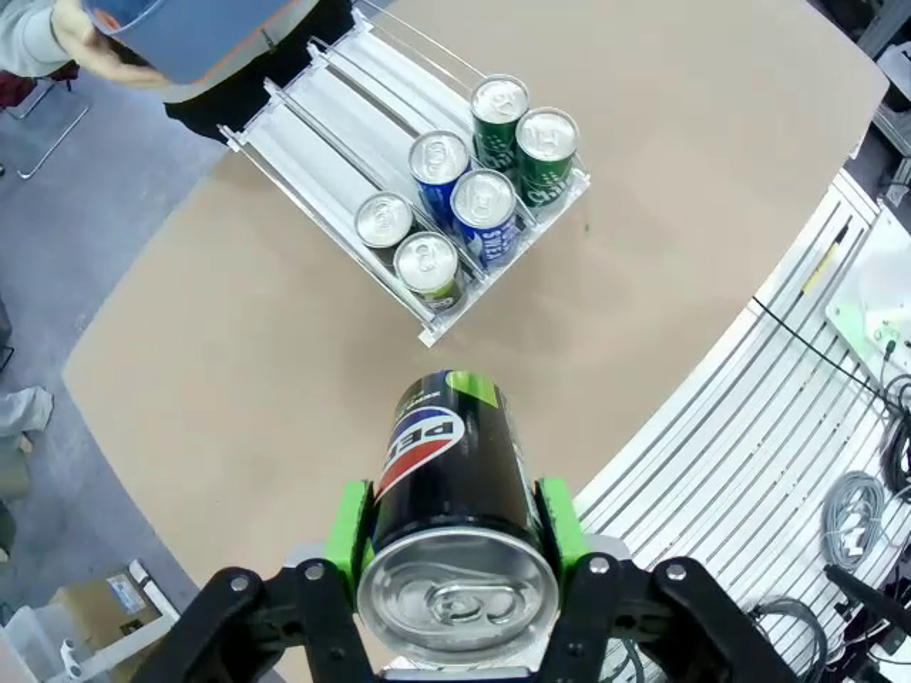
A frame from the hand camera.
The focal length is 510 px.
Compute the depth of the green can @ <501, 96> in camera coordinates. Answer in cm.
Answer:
40.8cm.
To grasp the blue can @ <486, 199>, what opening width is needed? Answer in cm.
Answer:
4.8cm.
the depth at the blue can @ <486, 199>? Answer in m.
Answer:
0.398m.
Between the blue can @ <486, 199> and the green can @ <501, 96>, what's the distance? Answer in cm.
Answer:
10.2cm.
